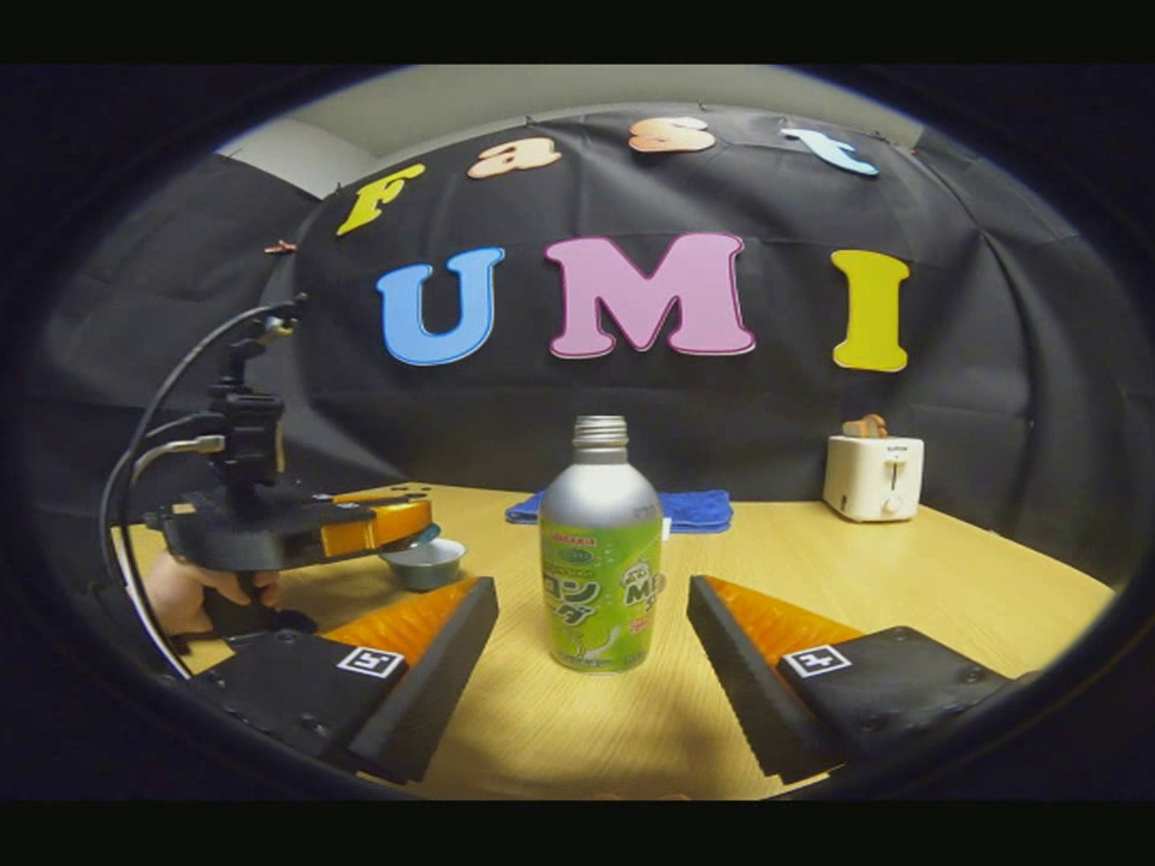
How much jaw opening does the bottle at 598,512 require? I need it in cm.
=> 5.7 cm
